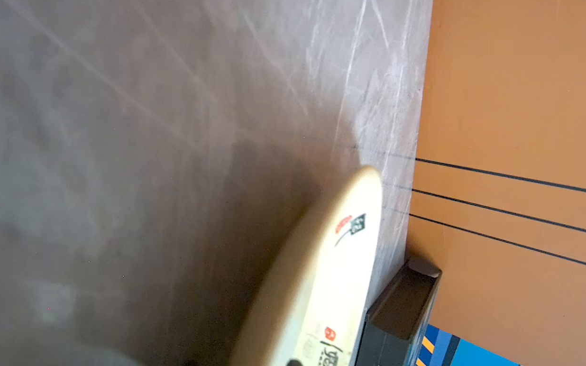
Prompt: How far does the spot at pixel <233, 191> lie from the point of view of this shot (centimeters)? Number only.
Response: 9

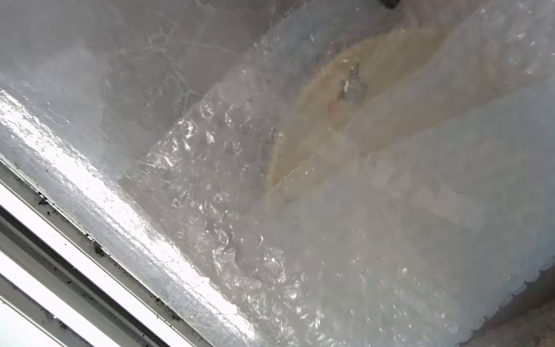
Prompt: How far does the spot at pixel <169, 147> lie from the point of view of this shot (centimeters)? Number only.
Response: 18

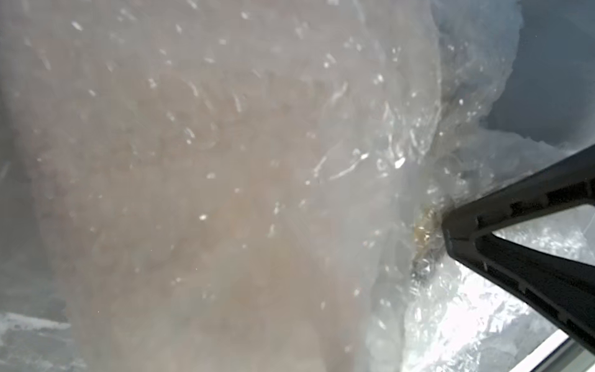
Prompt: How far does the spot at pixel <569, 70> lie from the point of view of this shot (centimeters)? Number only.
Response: 18

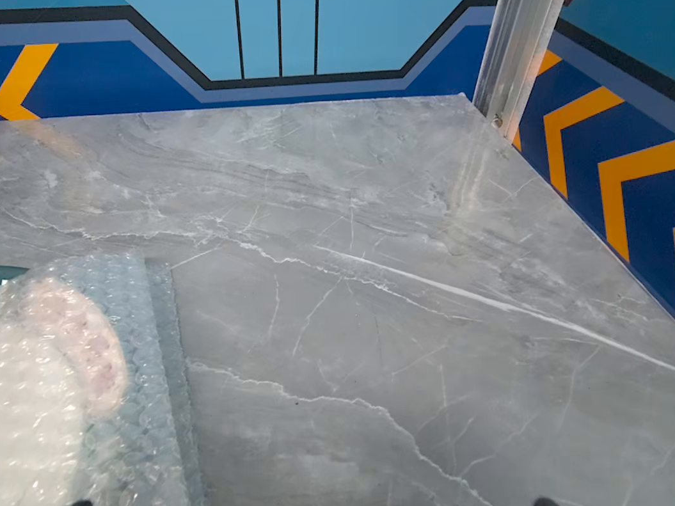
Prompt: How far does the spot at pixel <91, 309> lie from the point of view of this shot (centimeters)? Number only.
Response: 19

